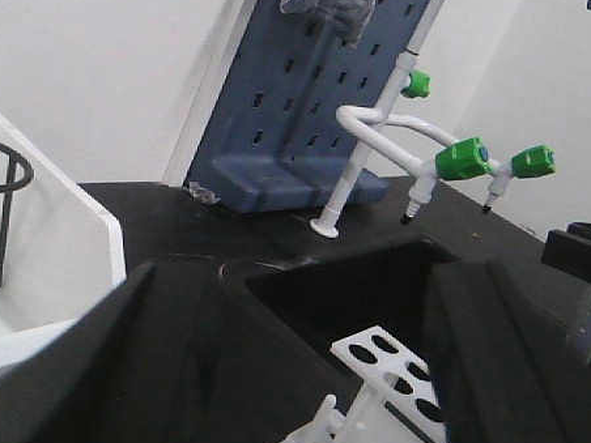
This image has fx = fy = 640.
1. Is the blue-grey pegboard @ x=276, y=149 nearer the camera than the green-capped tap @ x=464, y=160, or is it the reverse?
The green-capped tap.
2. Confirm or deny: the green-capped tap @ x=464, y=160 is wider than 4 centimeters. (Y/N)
Y.
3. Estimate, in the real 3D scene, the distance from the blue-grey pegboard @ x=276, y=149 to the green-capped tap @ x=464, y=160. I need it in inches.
Approximately 14.0 inches.
